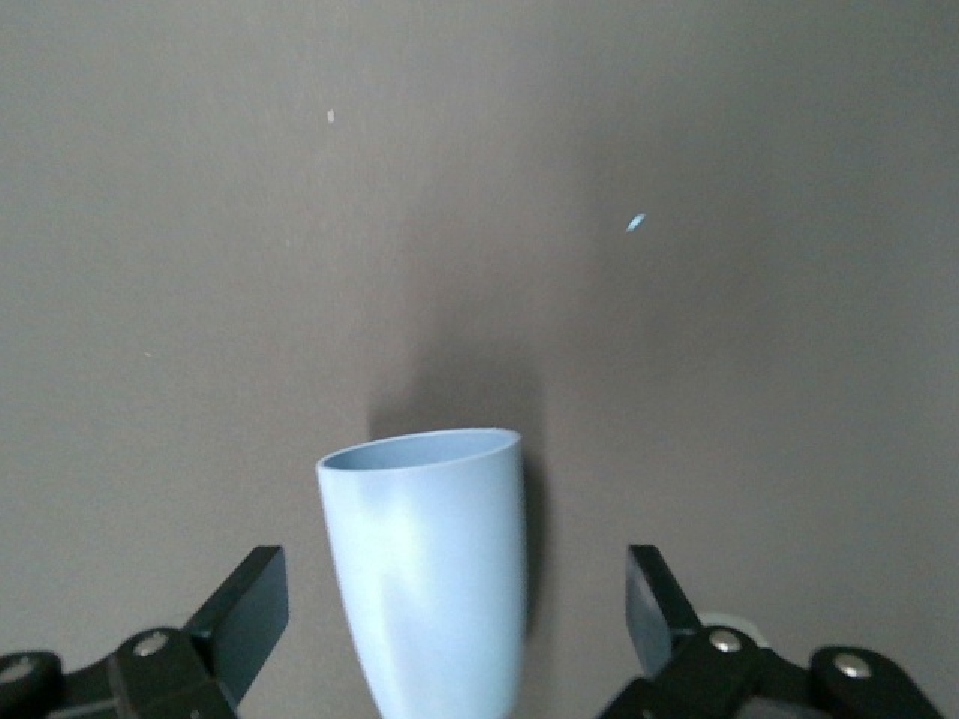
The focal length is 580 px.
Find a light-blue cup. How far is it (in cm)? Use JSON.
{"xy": [424, 516], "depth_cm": 19.5}
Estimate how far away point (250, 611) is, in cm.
12.9
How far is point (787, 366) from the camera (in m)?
0.265
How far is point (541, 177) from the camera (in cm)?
27.4
